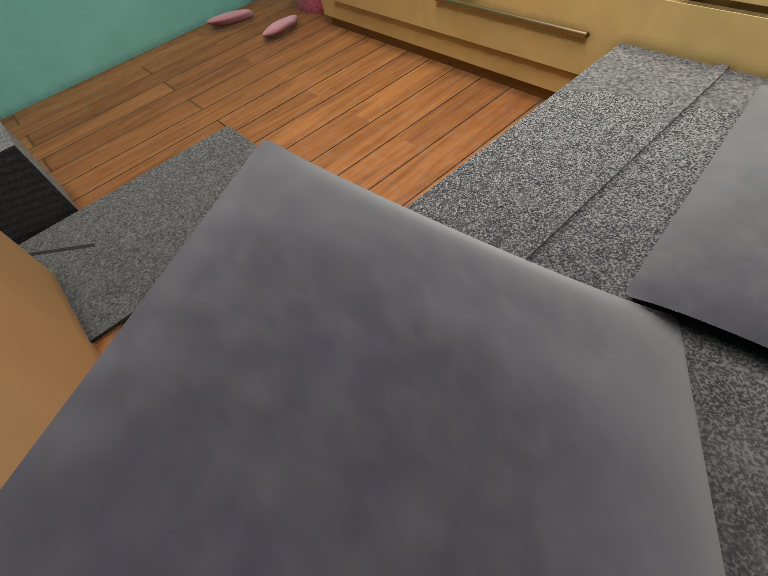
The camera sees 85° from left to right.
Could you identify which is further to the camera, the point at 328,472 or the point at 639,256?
the point at 639,256

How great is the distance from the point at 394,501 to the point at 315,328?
18.7 centimetres

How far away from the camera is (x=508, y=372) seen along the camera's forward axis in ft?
1.62

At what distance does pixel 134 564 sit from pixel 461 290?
1.378ft

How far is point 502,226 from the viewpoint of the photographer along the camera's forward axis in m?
0.84

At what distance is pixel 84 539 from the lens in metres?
0.32

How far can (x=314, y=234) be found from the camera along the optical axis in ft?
1.73

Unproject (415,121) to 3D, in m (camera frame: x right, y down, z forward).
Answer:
(0.116, -0.613, 1.552)

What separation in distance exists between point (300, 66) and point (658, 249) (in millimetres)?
1775

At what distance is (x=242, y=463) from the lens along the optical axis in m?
0.37

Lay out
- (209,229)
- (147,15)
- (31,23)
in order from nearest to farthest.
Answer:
(209,229) < (31,23) < (147,15)

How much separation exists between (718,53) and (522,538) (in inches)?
49.08

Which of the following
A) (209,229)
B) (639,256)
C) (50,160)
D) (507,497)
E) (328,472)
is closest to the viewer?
(328,472)

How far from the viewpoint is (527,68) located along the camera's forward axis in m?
1.47

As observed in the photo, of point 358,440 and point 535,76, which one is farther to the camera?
point 535,76

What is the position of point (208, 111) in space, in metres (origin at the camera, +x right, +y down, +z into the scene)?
(-0.754, -0.758, 1.811)

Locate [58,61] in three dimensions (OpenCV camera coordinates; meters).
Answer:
(-1.599, -1.112, 2.071)

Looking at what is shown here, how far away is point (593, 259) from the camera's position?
765 millimetres

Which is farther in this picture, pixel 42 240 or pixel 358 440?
pixel 42 240

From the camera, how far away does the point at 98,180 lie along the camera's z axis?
1.61 metres

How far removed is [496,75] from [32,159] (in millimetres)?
1668

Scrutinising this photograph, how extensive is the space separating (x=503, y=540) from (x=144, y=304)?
422 millimetres

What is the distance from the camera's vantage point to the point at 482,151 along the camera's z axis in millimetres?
989
